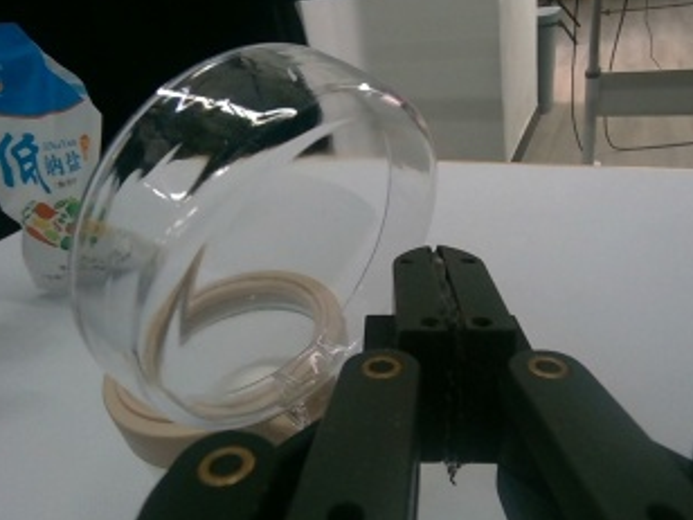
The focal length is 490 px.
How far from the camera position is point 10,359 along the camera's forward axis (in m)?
0.351

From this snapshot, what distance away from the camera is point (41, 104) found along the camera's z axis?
349mm

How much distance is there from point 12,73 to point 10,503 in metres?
0.263

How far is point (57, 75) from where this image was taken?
1.140ft

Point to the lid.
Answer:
[255, 235]

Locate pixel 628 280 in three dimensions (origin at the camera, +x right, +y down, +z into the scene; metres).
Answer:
(0.174, 0.013, 0.285)

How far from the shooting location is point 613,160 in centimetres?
177.8

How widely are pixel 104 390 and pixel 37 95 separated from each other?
274 millimetres

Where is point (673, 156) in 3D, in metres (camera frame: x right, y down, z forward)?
(1.231, -0.390, 1.720)

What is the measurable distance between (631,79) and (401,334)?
168.8 centimetres

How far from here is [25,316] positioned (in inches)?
15.51

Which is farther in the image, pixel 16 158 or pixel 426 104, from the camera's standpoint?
pixel 426 104

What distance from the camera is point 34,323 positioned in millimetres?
383

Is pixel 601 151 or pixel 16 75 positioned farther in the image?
pixel 601 151

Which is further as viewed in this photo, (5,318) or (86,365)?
(5,318)

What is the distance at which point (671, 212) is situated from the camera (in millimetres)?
335

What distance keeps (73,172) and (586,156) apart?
1650 mm

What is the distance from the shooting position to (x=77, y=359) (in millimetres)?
336
